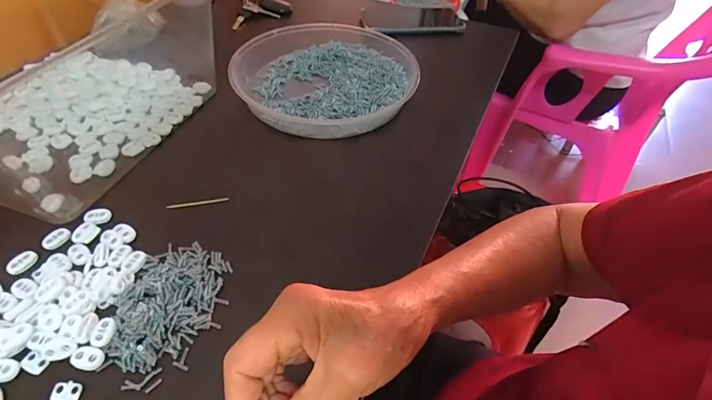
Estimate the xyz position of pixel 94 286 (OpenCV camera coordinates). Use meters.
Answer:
(-0.207, 0.068, 0.321)

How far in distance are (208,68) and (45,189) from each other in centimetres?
23.6

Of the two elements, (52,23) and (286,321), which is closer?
(286,321)

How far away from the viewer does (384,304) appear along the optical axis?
21.9 centimetres

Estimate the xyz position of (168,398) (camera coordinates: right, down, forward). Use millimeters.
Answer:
(-129, 137, 280)

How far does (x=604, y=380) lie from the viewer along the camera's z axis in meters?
0.228

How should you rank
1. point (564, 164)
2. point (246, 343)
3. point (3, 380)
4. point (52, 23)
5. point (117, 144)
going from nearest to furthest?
point (246, 343) → point (3, 380) → point (117, 144) → point (52, 23) → point (564, 164)

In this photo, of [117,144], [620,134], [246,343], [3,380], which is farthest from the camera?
[620,134]

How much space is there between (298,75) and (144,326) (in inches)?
14.70

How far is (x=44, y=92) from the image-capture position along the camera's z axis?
19.87 inches

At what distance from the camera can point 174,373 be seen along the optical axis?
0.289 m

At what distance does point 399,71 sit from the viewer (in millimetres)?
539

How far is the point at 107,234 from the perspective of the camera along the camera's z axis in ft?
1.185

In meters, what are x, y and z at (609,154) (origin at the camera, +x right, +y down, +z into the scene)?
(0.730, -0.130, 1.169)

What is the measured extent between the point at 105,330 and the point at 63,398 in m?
0.048

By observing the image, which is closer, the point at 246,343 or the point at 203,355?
the point at 246,343

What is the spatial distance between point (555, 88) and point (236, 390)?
1040 mm

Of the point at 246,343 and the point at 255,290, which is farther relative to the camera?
the point at 255,290

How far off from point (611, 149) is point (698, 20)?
1.376ft

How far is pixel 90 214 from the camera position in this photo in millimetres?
377

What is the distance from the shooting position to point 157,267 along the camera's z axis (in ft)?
1.120

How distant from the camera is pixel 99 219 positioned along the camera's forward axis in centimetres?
37.6

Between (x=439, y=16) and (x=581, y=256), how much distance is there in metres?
0.537
